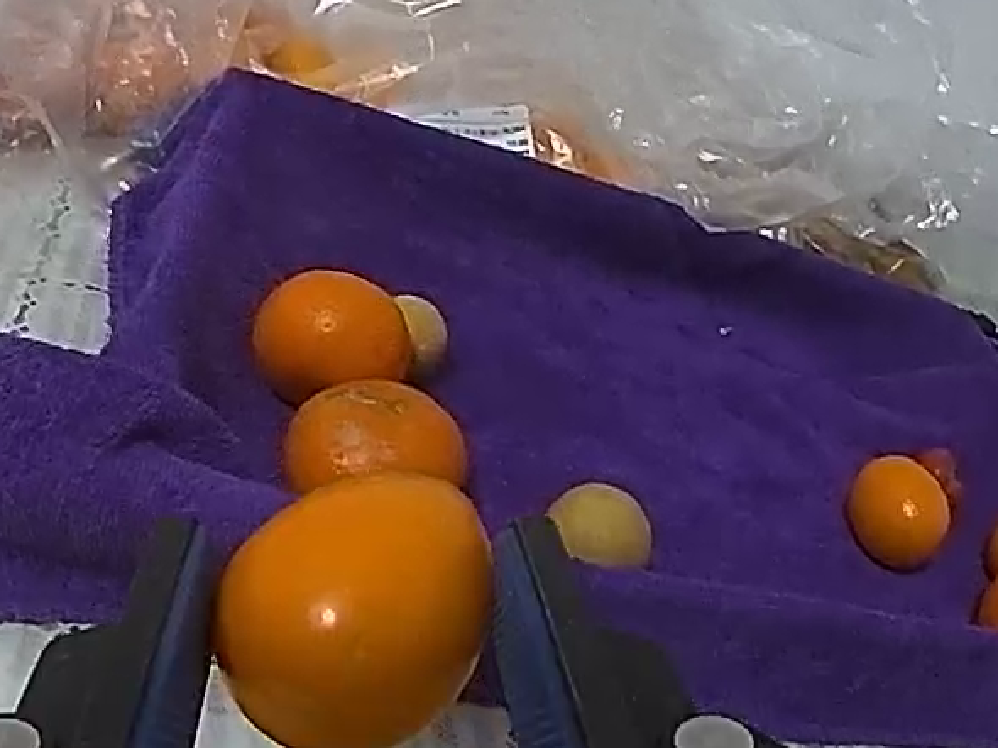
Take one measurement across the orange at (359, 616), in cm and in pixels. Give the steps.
Real size ~ 3.1 cm
Edge pixels: (303, 494), (414, 734)
Size in pixels = sqrt((414 - 303)**2 + (734 - 494)**2) = 264 px
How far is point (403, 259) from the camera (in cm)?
34.2
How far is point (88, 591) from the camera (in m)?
0.192
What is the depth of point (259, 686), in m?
0.108
